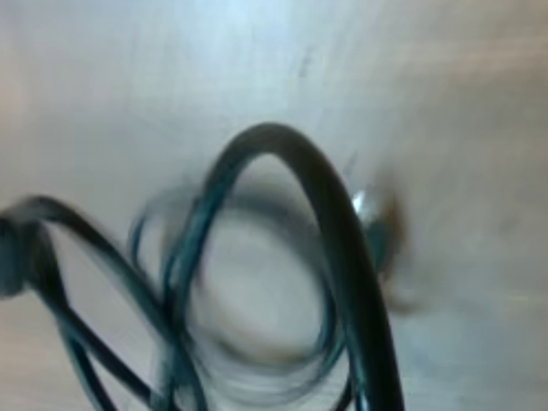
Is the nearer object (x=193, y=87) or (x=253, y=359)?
(x=193, y=87)

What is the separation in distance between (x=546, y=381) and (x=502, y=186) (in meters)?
0.083

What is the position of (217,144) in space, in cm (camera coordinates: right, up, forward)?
(-2.3, 2.7, 32.7)

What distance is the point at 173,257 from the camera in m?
0.364

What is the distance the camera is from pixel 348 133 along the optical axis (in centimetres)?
28.8

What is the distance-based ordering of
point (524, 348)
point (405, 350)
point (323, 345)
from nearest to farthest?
point (524, 348), point (405, 350), point (323, 345)

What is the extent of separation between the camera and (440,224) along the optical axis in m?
0.277

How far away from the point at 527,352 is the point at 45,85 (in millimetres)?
262

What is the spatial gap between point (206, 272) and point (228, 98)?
0.293ft

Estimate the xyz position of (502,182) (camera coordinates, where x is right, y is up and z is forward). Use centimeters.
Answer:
(8.5, 0.9, 25.8)

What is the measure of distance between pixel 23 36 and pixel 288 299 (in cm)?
18.3

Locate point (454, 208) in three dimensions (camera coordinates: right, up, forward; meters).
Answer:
(0.070, -0.001, 0.272)

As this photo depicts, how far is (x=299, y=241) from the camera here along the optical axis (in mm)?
319

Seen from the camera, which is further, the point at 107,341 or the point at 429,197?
the point at 107,341

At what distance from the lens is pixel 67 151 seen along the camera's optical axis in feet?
1.253

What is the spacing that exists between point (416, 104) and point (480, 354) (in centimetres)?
10.6

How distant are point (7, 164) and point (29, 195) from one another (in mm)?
20

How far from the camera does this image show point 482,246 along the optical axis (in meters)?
0.270

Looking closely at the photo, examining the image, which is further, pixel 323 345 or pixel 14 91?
pixel 14 91

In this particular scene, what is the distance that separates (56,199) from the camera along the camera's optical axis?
0.400 metres

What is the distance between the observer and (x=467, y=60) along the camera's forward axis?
251 millimetres

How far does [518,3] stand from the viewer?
0.771 ft

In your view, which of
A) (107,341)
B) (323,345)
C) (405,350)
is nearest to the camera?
(405,350)
